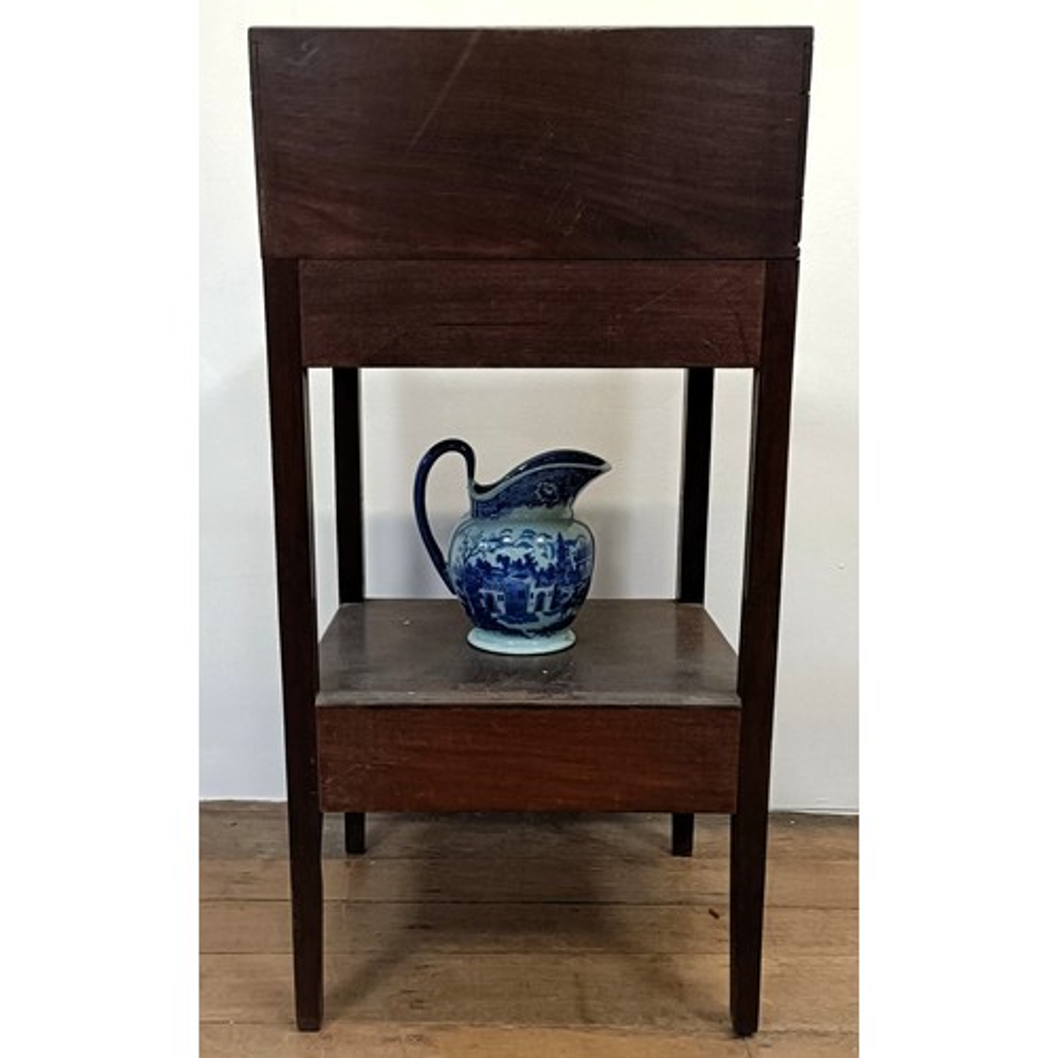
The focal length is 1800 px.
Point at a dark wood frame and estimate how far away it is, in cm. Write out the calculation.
Pixel: (555, 316)
Edges: (530, 37), (741, 1027)
Size in the image = sqrt((741 - 530)**2 + (1027 - 37)**2) = 1012 px
Actual size ~ 82.2 cm
Depth = focal length * actual size / size in the image = 1800 * 82.2 / 1012 = 146.2 cm
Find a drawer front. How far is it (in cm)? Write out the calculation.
Pixel: (534, 312)
Edges: (301, 307), (758, 316)
Size in the image = sqrt((758 - 301)**2 + (316 - 307)**2) = 457 px
Actual size ~ 37.5 cm
Depth = focal length * actual size / size in the image = 1800 * 37.5 / 457 = 147.7 cm
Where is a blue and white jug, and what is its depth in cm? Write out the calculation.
Pixel: (517, 549)
Edges: (513, 470), (523, 652)
Size in the image = sqrt((523 - 513)**2 + (652 - 470)**2) = 182 px
Actual size ~ 16.7 cm
Depth = focal length * actual size / size in the image = 1800 * 16.7 / 182 = 165.2 cm
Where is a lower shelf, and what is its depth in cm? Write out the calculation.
Pixel: (525, 716)
Edges: (318, 712), (737, 716)
Size in the image = sqrt((737 - 318)**2 + (716 - 712)**2) = 419 px
Actual size ~ 35.8 cm
Depth = focal length * actual size / size in the image = 1800 * 35.8 / 419 = 153.8 cm
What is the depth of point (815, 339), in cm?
197.9
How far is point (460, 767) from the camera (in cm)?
153.4
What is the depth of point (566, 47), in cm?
141.6
